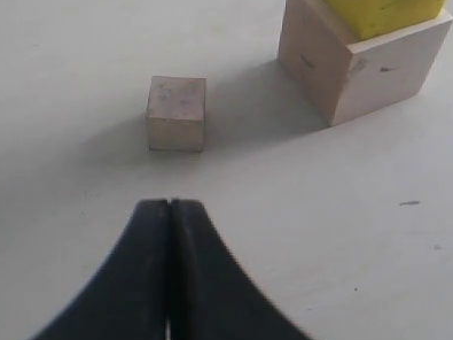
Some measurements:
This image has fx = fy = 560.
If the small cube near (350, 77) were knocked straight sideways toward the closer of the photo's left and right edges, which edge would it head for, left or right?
right

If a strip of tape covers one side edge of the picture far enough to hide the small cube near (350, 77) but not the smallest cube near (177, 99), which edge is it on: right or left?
right

